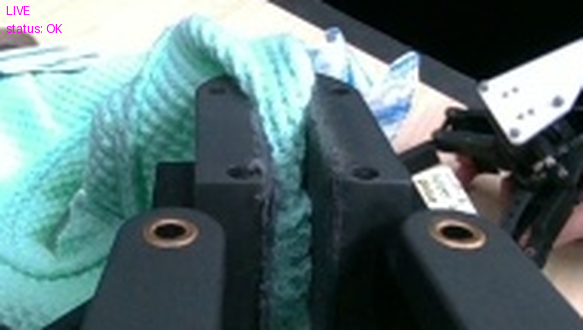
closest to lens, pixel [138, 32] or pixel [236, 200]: pixel [236, 200]
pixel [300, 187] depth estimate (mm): 97
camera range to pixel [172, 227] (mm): 73
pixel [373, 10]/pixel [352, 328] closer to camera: pixel [352, 328]
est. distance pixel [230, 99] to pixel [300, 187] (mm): 17
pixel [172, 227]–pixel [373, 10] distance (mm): 1410
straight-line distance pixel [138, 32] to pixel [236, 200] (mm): 545
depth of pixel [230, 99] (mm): 100
